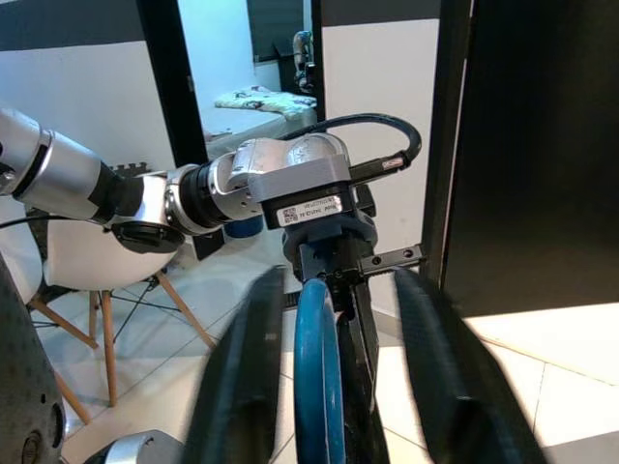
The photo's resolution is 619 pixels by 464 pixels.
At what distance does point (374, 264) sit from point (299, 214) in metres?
0.06

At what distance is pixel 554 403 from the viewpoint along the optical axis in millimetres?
1061

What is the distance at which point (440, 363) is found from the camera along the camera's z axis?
0.07 metres

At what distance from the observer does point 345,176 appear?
0.785 ft

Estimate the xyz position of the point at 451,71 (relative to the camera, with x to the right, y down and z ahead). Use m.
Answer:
(0.344, -0.376, 0.941)

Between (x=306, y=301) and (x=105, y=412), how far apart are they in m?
1.32

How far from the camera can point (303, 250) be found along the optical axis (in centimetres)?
25.3

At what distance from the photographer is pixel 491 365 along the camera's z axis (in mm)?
72

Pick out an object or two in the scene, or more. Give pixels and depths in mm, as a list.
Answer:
- hook [315, 367]: 92 mm

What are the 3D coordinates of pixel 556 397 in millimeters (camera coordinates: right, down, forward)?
(683, 471, 1074)

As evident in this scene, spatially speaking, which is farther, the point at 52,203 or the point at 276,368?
the point at 52,203

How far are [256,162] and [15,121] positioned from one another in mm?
180

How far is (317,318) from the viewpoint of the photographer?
0.336 ft

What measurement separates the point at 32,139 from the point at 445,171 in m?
0.96

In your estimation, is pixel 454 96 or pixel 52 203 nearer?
pixel 52 203

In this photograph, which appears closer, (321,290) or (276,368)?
(276,368)

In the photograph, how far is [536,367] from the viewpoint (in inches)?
45.74

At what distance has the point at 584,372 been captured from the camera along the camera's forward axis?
113.1cm
